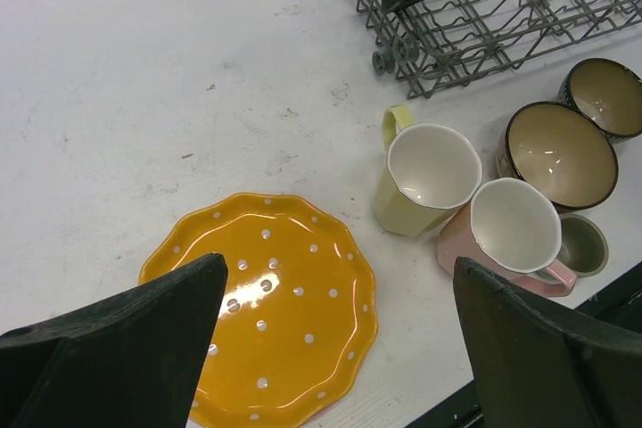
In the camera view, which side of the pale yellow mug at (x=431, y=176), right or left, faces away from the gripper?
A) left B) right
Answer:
B
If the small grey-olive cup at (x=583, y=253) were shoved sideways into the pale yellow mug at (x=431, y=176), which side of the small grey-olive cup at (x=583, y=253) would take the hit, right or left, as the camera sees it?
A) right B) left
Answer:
B
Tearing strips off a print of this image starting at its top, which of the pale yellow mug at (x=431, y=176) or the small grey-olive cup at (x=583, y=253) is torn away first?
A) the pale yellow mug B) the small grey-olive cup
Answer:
A
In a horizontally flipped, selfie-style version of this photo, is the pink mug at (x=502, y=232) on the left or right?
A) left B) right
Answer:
A
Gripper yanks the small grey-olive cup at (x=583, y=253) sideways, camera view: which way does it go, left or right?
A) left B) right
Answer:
A
